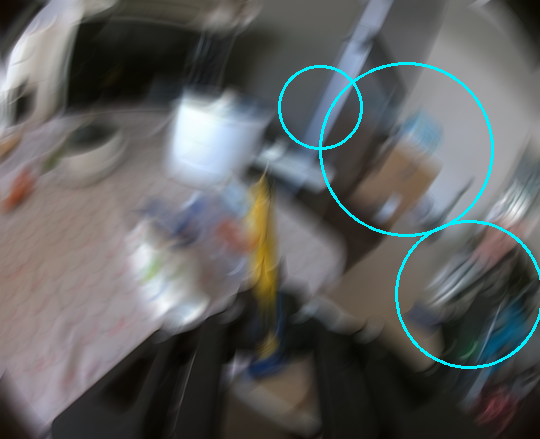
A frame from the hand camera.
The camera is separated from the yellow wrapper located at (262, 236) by 10.3 cm.
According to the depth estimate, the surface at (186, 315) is 21.4 cm from the camera.
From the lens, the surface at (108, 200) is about 30.2 cm away.
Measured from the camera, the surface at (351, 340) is 6.7 cm away.
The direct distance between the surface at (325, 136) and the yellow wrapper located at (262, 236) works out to 51.9 cm.
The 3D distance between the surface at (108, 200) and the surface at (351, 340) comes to 41.6 cm.
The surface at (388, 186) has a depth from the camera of 109.5 cm.
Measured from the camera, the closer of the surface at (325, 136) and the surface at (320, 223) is the surface at (325, 136).
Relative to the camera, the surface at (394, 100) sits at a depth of 76.7 cm.
